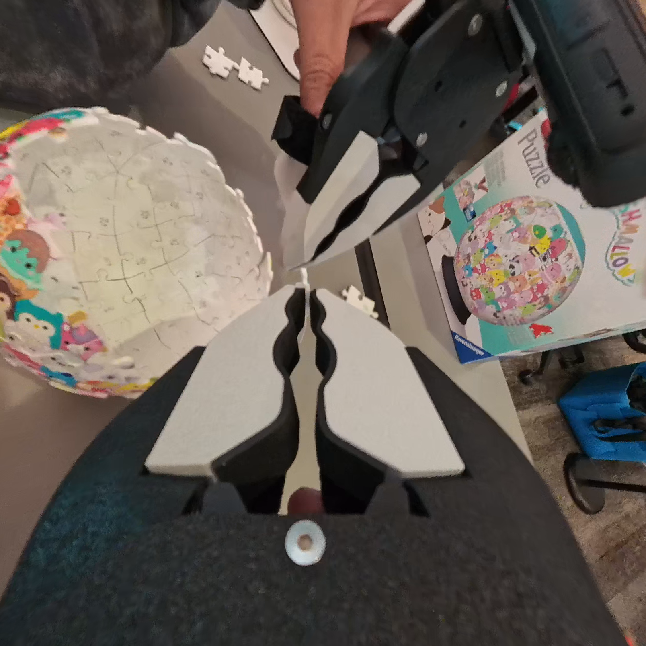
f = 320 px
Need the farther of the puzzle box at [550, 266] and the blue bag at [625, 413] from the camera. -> The blue bag.
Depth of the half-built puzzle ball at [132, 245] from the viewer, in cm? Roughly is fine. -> 11cm.
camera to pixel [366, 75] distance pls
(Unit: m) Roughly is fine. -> 0.13m.
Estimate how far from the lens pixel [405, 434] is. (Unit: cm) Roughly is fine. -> 7cm.
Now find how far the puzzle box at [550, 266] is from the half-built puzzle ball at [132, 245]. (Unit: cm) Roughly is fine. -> 31cm.
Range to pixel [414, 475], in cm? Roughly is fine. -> 6cm.
